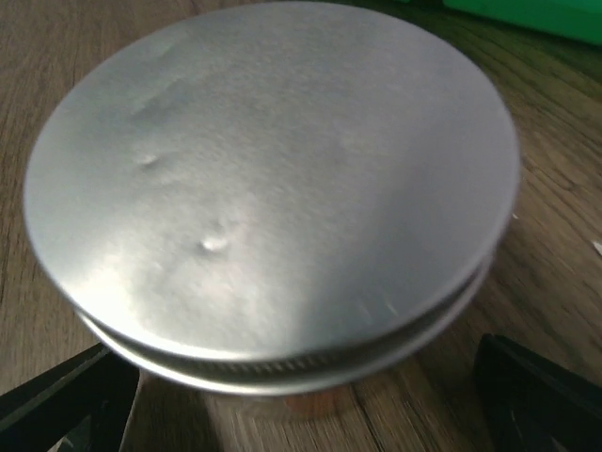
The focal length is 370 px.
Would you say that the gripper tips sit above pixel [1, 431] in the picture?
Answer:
Yes.
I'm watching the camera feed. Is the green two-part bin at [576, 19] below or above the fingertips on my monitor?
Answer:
In the 2D image, the green two-part bin at [576, 19] is above the fingertips.
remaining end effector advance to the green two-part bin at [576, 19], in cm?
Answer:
Around 12.6 centimetres to go.
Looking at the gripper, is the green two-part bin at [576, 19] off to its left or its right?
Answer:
Right for the green two-part bin at [576, 19].
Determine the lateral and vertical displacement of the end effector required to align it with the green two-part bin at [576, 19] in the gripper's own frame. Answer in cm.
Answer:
Go 12.7 centimetres to the right and 8.7 centimetres up.
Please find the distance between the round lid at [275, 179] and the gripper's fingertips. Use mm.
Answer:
Distance is 57 millimetres.
